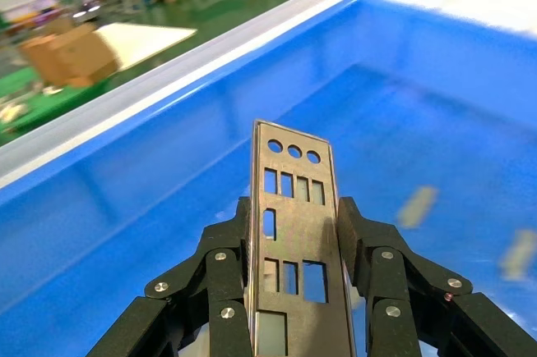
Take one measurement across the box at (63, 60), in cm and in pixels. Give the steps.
True size ~ 33.1 cm
Endpoints: (36, 68), (110, 48)
Apparent size = sqrt((110 - 36)**2 + (68 - 48)**2) = 77 px
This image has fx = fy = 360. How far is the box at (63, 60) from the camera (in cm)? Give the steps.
Distance = focal length * true size / apparent size = 360 * 33.1 / 77 = 154.8 cm
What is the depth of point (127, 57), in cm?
166.2
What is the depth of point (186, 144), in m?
0.27
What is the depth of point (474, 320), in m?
0.09
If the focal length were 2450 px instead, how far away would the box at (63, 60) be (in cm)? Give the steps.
Distance = focal length * true size / apparent size = 2450 * 33.1 / 77 = 1053.2 cm
